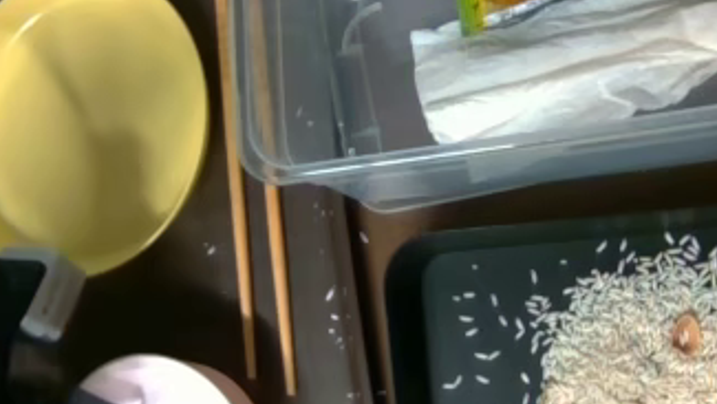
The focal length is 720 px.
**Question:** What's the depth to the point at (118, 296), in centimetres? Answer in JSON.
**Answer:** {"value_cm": 42.2}

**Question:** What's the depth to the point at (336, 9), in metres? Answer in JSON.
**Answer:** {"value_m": 0.388}

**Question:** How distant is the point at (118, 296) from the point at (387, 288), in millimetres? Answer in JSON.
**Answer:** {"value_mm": 167}

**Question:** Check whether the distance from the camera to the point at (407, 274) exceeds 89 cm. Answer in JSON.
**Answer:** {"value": false}

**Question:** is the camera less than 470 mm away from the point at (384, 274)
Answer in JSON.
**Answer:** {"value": true}

